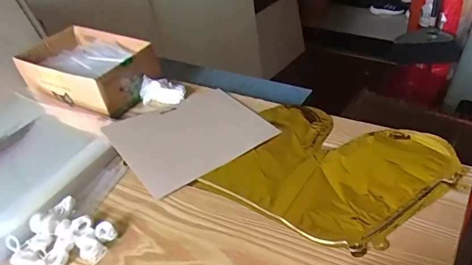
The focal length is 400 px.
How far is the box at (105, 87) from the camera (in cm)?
64.7
